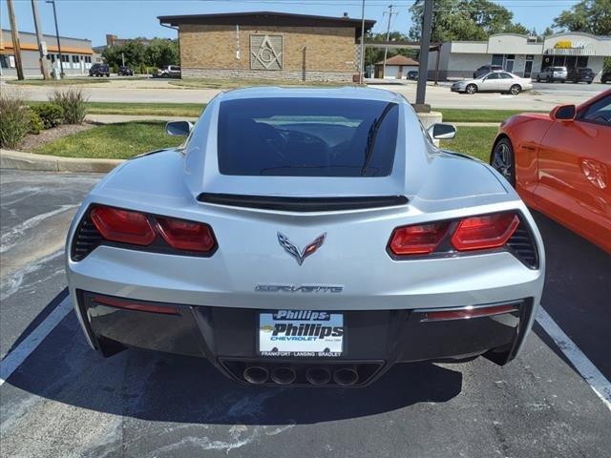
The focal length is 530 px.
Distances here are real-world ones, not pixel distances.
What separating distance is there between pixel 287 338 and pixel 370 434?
68 cm

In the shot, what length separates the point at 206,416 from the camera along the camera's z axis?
2463 millimetres

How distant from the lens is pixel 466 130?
11.7m

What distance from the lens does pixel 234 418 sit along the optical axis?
2.46 meters

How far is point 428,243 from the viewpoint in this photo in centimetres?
200

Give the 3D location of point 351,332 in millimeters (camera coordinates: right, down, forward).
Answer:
(175, 392, 2000)

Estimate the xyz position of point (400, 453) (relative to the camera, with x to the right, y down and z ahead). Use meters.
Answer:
(0.40, 0.94, 2.22)

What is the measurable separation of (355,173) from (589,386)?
5.44ft

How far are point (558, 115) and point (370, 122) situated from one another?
2161mm

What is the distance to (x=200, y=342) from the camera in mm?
2062

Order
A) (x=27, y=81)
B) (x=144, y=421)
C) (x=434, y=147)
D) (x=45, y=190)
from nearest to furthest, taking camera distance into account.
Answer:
(x=144, y=421) < (x=434, y=147) < (x=45, y=190) < (x=27, y=81)

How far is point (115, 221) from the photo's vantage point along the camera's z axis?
2.14 m

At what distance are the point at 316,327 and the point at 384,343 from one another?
267 mm

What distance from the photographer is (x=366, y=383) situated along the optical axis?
214 centimetres

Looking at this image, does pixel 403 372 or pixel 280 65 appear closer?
pixel 403 372

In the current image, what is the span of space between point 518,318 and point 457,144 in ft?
26.6

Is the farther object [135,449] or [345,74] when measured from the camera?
[345,74]

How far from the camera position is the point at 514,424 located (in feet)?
7.89

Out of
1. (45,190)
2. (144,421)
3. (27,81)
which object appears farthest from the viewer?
(27,81)

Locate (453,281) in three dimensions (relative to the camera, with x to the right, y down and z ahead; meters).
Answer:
(0.56, 0.20, 1.99)

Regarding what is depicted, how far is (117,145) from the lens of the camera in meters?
9.23

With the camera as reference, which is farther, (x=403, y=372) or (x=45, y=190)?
(x=45, y=190)

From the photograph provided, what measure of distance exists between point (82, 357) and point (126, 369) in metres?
0.31
